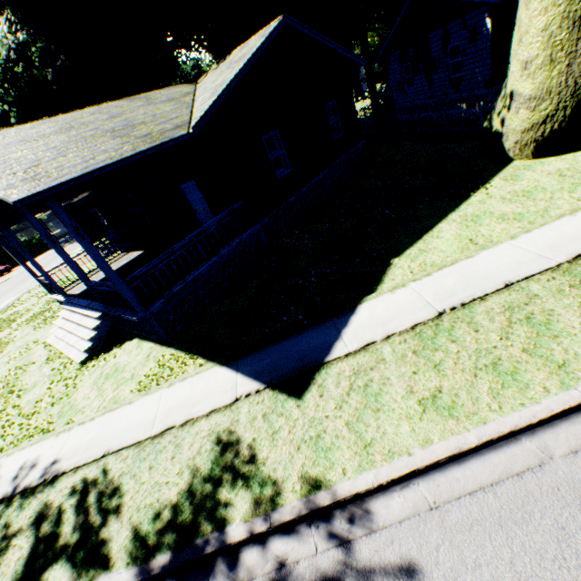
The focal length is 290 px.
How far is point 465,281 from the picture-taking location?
5605mm

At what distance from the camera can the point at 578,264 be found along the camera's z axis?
4914 mm

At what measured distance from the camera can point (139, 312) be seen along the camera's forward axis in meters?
7.61

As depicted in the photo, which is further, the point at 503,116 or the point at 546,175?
the point at 503,116

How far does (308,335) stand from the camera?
6059mm

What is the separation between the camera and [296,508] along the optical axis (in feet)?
11.5

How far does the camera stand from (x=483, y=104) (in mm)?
12117

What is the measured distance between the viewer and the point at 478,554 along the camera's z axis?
2.74m

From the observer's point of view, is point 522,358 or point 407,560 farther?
point 522,358

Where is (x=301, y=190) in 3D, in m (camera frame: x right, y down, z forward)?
(0.48, -4.27, 12.37)

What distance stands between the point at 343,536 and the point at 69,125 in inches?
484

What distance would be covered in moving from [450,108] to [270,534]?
57.8 ft

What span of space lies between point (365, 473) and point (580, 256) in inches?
206

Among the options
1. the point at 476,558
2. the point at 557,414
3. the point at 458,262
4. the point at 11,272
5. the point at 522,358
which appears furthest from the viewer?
the point at 11,272

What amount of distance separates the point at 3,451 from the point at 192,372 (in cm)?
509

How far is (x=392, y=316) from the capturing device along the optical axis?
559cm

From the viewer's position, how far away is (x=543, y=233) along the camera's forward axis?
5.89 metres

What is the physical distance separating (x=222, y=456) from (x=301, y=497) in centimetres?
148

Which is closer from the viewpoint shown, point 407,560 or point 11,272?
point 407,560

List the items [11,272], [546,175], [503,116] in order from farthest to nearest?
[11,272], [503,116], [546,175]

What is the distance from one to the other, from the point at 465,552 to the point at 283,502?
1.96 metres

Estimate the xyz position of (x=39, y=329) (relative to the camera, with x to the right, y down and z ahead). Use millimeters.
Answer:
(-12164, 1870, 14078)

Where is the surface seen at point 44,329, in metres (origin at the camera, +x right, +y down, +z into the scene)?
(-11.61, 1.86, 13.68)
